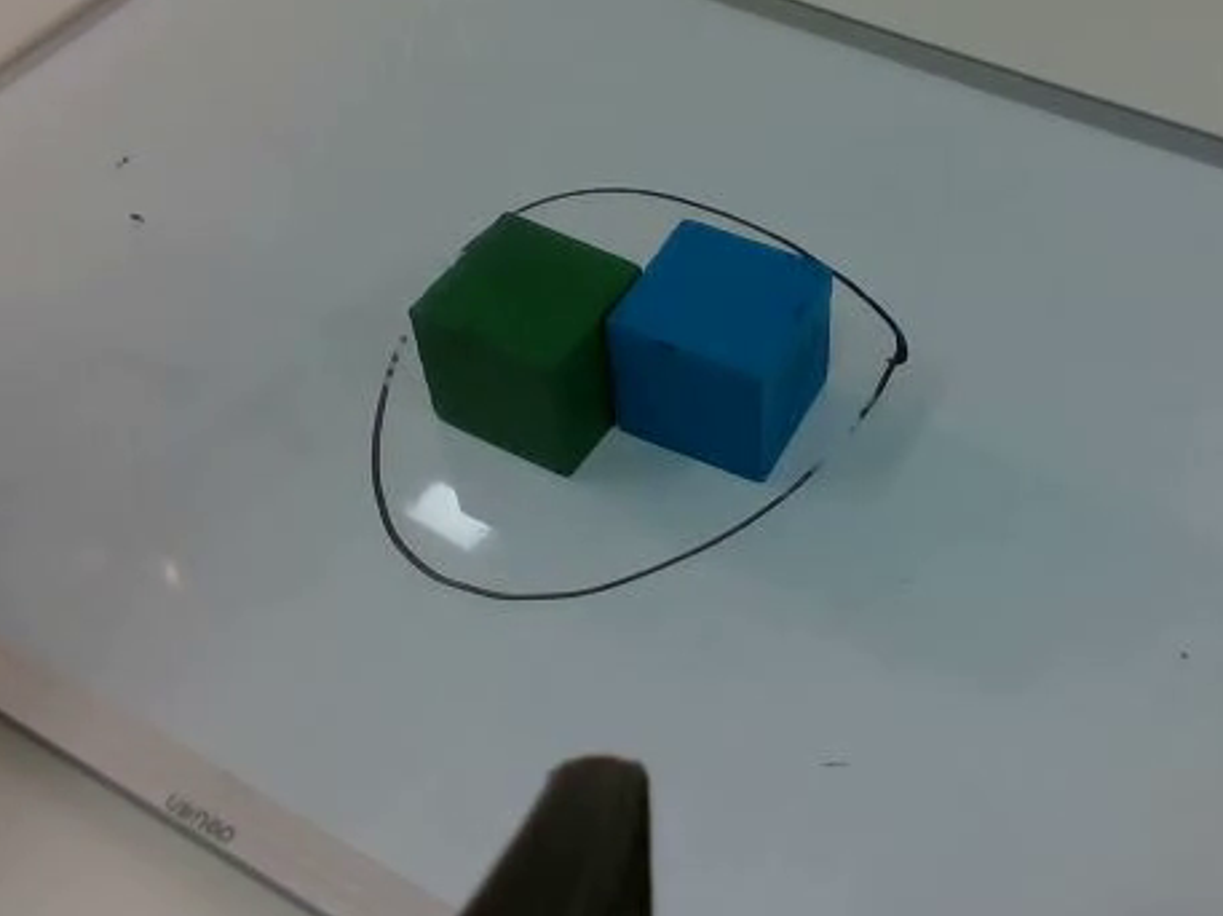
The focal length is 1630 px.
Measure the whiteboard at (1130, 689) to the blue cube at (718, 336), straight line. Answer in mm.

148

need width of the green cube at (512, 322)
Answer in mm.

57

